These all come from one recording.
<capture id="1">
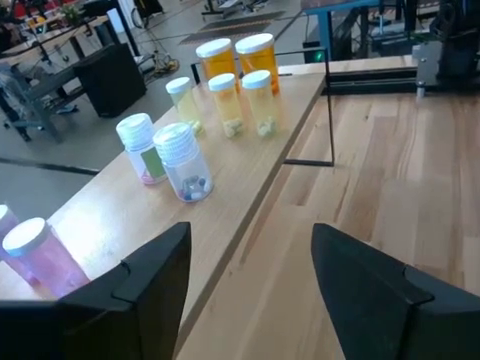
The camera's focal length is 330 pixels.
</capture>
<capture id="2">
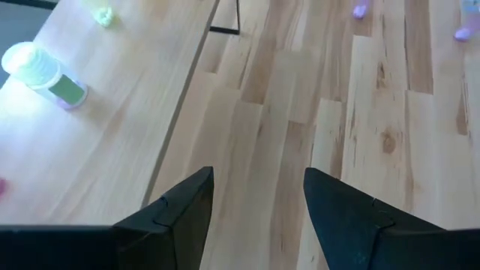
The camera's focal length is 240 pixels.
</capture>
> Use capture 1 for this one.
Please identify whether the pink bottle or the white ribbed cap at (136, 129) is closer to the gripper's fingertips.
the pink bottle
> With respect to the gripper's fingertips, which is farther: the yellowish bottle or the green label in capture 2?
the yellowish bottle
